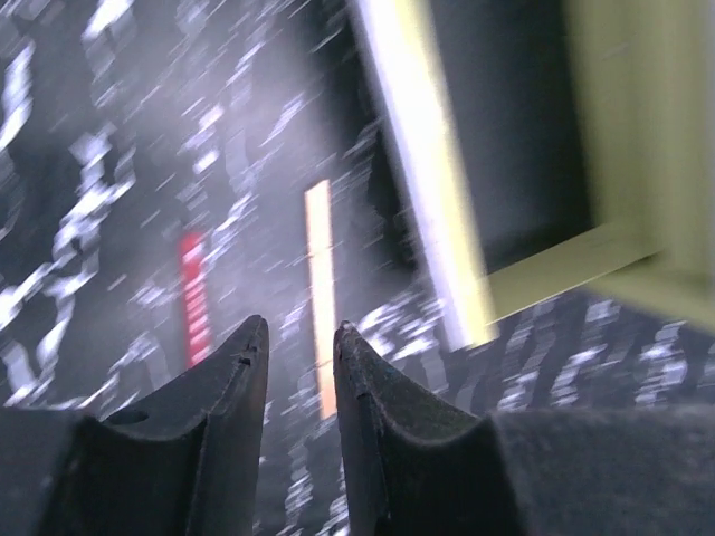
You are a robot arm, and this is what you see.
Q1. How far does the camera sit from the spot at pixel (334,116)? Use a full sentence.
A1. From where the picture was taken, the spot at pixel (334,116) is about 0.280 meters away.

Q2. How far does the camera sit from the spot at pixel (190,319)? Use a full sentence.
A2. From where the picture was taken, the spot at pixel (190,319) is about 0.273 meters away.

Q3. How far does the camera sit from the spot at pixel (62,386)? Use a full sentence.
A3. From where the picture was taken, the spot at pixel (62,386) is about 0.252 meters away.

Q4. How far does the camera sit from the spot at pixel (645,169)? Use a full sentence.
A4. From where the picture was taken, the spot at pixel (645,169) is about 0.293 meters away.

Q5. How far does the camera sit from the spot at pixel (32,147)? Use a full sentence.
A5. From where the picture was taken, the spot at pixel (32,147) is about 0.220 meters away.

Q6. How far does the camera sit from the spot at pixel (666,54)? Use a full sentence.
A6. From where the picture was taken, the spot at pixel (666,54) is about 0.237 meters away.

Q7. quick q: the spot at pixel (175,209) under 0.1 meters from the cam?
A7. nope

